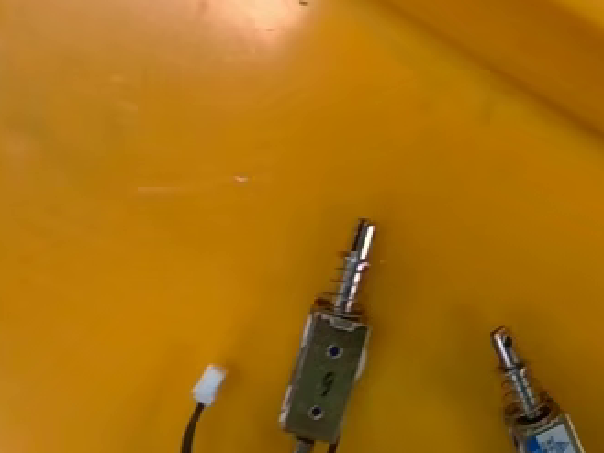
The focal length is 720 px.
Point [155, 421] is zero centimetres above the table.
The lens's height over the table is eighteen centimetres.
